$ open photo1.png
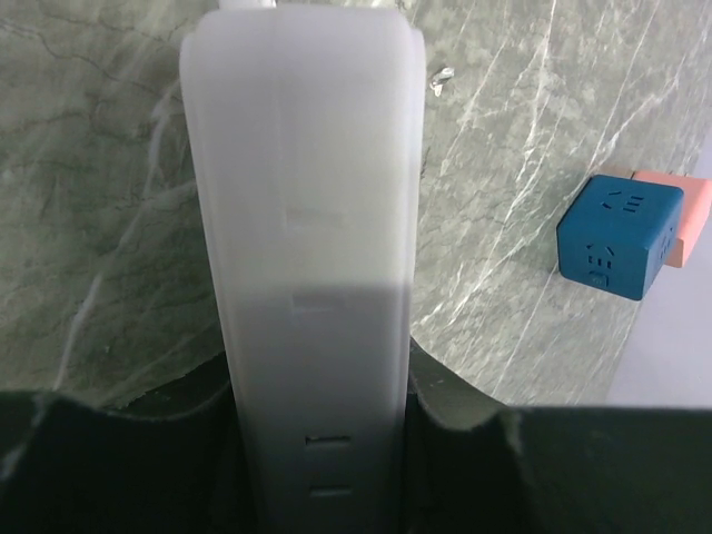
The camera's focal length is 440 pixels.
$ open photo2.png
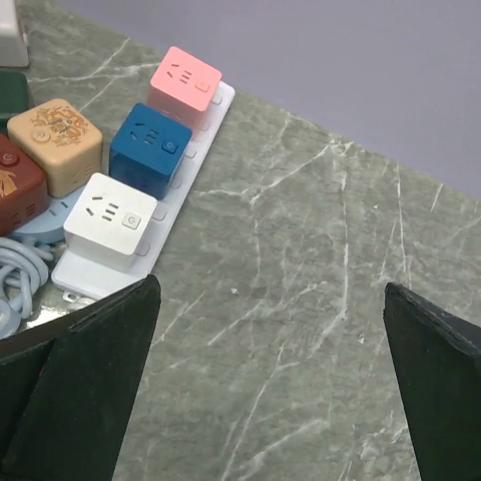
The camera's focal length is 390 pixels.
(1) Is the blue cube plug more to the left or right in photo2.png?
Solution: left
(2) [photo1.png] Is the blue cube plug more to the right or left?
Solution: right
